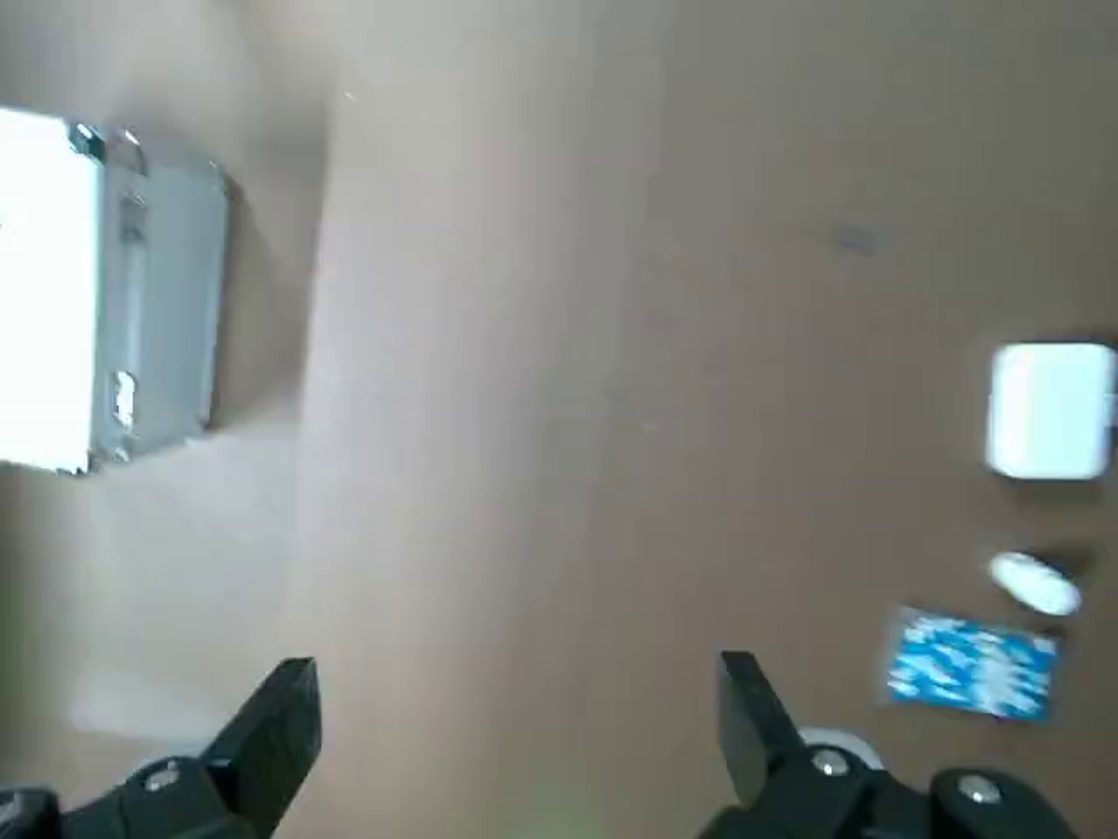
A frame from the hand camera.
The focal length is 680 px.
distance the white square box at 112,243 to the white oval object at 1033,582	75 centimeters
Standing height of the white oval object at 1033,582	6 centimeters
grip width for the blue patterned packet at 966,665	8 centimeters
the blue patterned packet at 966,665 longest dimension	14 centimeters
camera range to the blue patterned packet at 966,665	60 centimeters
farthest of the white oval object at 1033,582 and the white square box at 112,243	The white oval object
